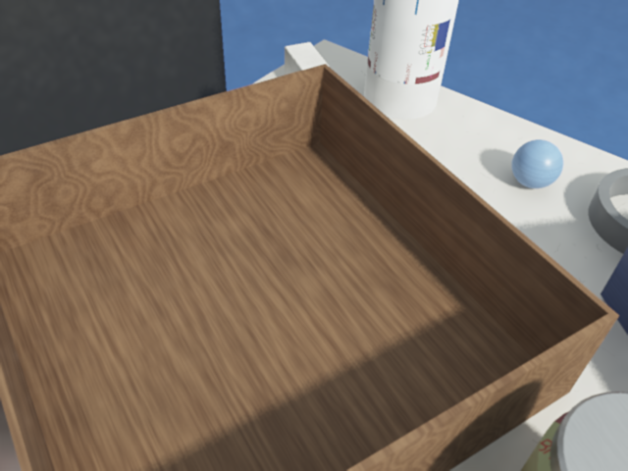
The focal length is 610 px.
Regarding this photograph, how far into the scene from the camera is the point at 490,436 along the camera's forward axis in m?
0.360

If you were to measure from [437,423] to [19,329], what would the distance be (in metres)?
0.289

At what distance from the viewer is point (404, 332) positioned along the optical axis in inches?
16.79

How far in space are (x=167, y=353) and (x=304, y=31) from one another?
2.437m

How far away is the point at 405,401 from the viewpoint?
15.30 inches

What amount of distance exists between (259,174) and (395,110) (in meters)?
0.161

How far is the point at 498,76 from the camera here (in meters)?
2.448

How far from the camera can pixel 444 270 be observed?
0.468 metres

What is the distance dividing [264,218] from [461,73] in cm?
214.8

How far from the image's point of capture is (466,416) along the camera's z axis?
0.307 meters

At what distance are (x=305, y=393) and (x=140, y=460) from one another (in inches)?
4.16

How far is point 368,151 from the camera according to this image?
0.505 metres

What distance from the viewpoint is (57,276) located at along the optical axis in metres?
0.450

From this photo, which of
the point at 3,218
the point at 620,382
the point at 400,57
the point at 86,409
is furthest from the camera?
the point at 400,57

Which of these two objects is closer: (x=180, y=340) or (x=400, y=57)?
(x=180, y=340)

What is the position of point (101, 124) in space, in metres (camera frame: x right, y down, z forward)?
(-0.258, -0.135, 0.743)

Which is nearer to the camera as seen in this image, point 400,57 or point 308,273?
point 308,273

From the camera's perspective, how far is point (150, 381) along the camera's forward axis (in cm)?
39.2

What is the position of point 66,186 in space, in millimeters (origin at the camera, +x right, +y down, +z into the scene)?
(-186, -36, 459)

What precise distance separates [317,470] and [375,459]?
88 millimetres

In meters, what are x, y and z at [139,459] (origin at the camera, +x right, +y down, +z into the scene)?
(-0.101, 0.130, 0.356)

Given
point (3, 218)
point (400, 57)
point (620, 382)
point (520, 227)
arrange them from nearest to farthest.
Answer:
point (620, 382) < point (3, 218) < point (520, 227) < point (400, 57)

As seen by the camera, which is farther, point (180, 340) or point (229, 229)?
point (229, 229)
